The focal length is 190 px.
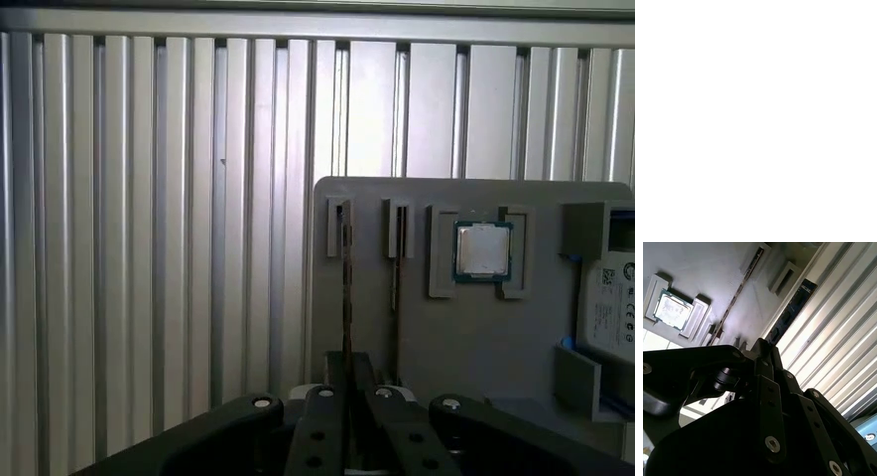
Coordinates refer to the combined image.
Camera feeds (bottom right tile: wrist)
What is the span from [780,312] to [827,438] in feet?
0.618

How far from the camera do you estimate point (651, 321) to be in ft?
0.733

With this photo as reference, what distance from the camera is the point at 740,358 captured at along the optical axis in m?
0.112

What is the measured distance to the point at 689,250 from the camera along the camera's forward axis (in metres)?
0.198

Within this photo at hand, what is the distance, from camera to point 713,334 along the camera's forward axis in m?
0.232

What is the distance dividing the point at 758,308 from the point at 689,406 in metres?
0.202

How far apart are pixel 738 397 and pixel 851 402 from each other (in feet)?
0.904

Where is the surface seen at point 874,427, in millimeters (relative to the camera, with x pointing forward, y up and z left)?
(298, -106, -176)

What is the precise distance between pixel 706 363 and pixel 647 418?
0.113 ft

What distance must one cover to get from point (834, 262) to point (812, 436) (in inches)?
8.14

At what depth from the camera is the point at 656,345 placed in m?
0.257

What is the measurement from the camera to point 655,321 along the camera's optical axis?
22.6cm

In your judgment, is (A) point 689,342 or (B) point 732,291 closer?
(B) point 732,291

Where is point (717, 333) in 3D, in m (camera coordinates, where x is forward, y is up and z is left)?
(0.236, 0.031, 0.052)

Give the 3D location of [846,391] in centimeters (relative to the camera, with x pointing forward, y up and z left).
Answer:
(31.0, -5.3, -13.7)

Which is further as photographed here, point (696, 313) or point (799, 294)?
point (696, 313)

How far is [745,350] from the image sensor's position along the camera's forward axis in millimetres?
130

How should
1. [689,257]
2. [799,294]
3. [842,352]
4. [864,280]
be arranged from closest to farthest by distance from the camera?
1. [799,294]
2. [689,257]
3. [864,280]
4. [842,352]

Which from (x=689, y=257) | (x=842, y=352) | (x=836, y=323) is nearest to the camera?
(x=689, y=257)

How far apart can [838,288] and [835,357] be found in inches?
3.78

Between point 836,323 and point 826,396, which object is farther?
point 826,396

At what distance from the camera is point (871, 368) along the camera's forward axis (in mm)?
288

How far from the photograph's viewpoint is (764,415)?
0.072 m
